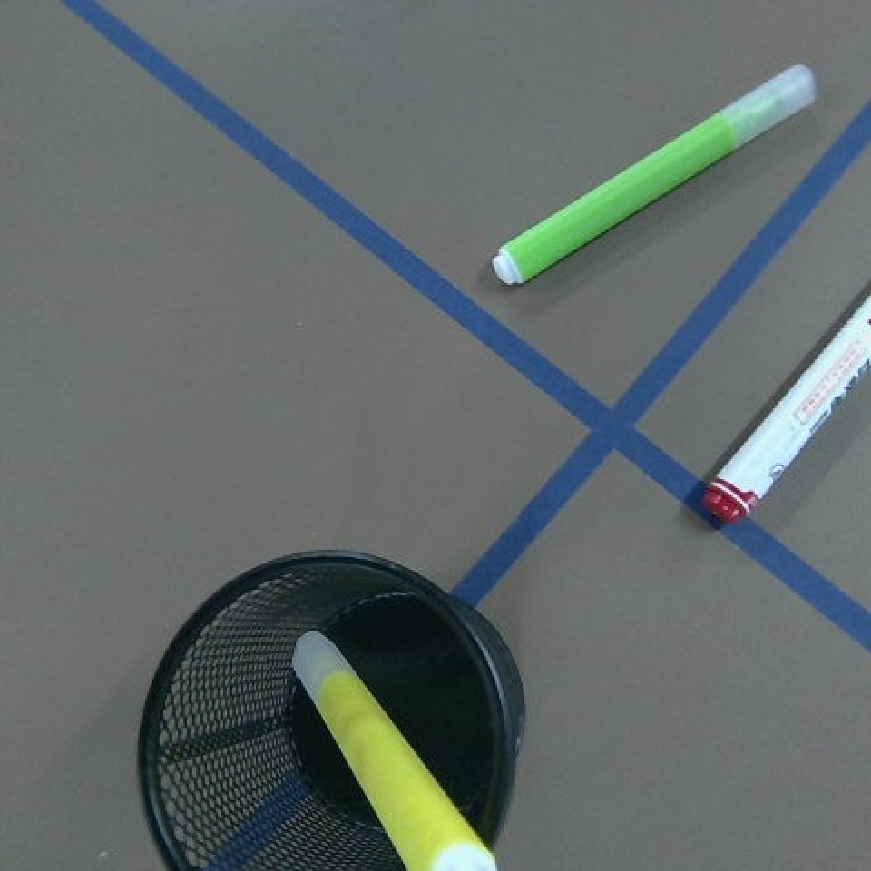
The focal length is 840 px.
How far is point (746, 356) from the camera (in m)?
0.298
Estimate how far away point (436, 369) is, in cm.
31.3
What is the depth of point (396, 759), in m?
0.199
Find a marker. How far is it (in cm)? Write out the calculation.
Location: (861, 340)
Endpoints: (833, 337), (868, 366)
Apparent size = √((868 − 833)² + (366 − 337)²) = 45 px
Actual size ≈ 1.5 cm
Distance from the camera = focal length × actual size ÷ apparent size = 840 × 1.5 ÷ 45 = 28.0 cm
